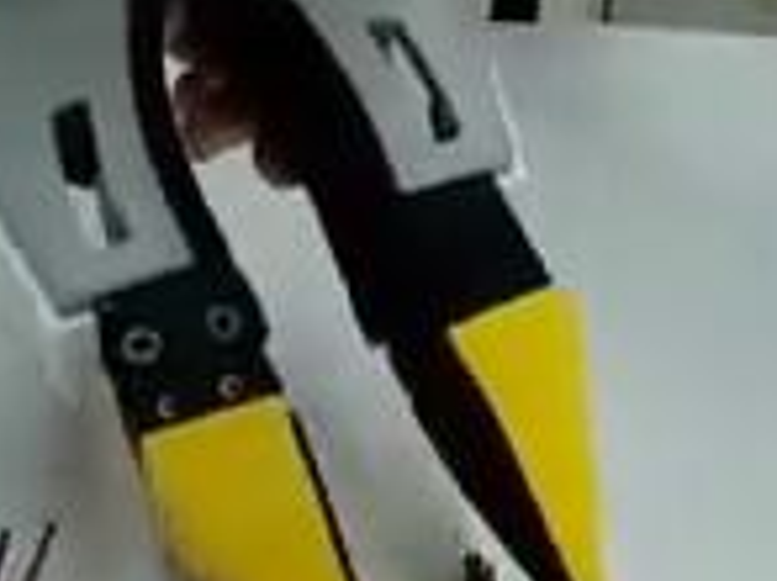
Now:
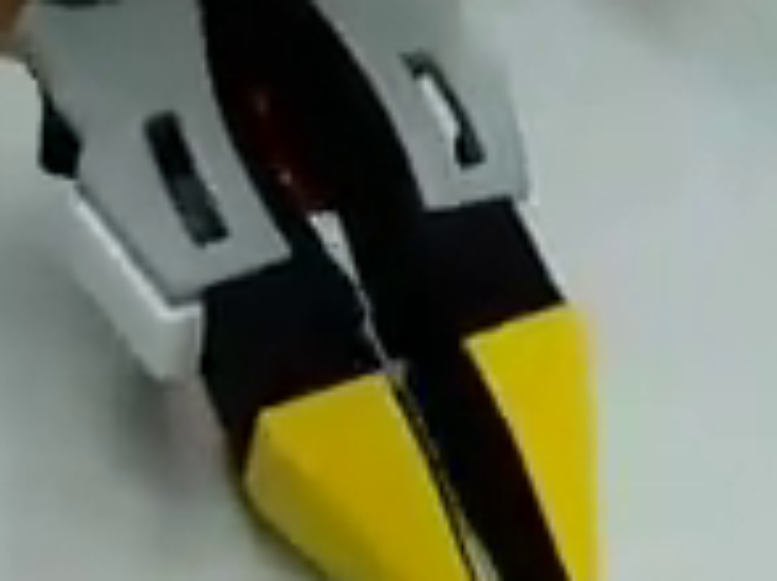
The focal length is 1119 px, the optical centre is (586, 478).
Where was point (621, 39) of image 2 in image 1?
hidden
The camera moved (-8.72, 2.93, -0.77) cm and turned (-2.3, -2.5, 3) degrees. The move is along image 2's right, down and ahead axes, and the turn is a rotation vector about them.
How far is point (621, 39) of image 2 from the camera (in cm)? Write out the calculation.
Match in image 1: hidden, so can't triangulate
Depth ≈ 43.9 cm
